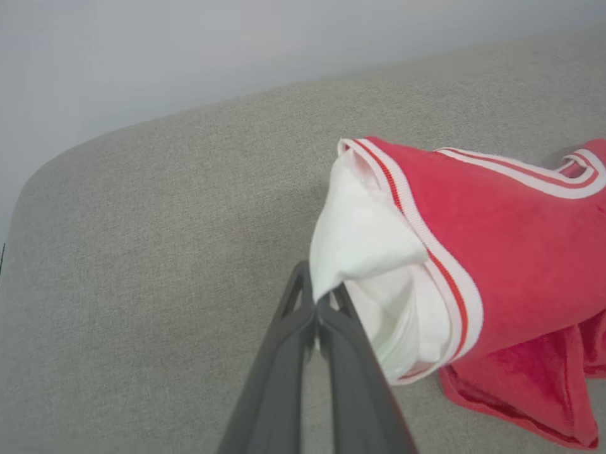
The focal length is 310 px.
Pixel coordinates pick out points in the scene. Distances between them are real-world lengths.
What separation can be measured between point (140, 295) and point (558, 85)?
468 millimetres

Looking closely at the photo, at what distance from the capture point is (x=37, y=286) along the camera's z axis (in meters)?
0.281

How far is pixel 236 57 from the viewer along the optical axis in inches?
17.49

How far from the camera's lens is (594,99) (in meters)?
0.295

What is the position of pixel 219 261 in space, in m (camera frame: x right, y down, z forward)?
(-0.071, 0.030, 0.270)

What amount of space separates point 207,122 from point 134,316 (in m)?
0.212

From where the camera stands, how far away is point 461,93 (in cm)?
32.6

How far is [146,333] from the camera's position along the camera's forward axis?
24.8 centimetres

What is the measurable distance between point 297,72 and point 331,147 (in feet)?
0.772

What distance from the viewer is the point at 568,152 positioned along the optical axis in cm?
26.7

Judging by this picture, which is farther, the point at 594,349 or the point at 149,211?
the point at 149,211

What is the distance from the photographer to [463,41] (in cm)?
48.3

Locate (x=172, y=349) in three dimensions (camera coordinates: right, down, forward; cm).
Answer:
(-9.8, 9.2, 24.1)

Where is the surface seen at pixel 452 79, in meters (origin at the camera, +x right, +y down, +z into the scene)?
(0.171, -0.169, 0.338)

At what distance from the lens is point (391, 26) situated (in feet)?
1.465

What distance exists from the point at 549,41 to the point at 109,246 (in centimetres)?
54.1

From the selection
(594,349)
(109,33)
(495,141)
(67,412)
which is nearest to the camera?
(594,349)

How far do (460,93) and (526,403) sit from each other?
29.7 centimetres

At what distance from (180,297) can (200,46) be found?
35.0 centimetres

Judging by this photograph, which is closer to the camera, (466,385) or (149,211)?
(466,385)

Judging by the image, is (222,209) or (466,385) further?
(222,209)

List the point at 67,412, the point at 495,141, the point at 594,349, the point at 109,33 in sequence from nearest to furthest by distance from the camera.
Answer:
the point at 594,349 < the point at 67,412 < the point at 495,141 < the point at 109,33

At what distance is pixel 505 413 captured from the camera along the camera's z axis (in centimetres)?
19.2
